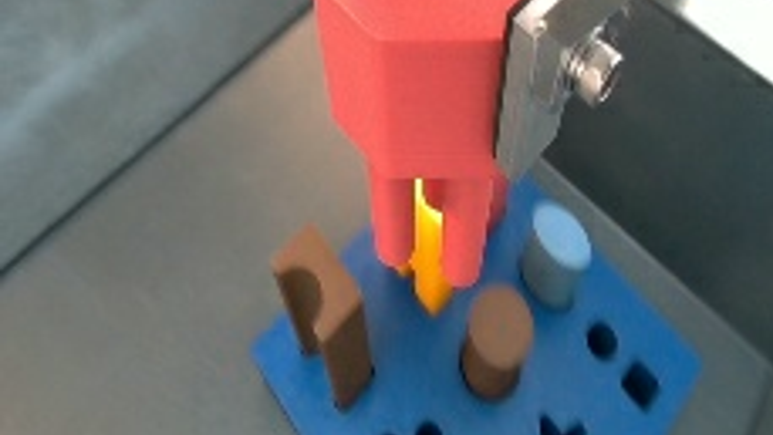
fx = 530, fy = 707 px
Prompt: need width of the brown cylinder at [501, 338]
(1) 12.0 centimetres
(2) 5.4 centimetres
(3) 3.7 centimetres
(4) 8.1 centimetres
Response: 3

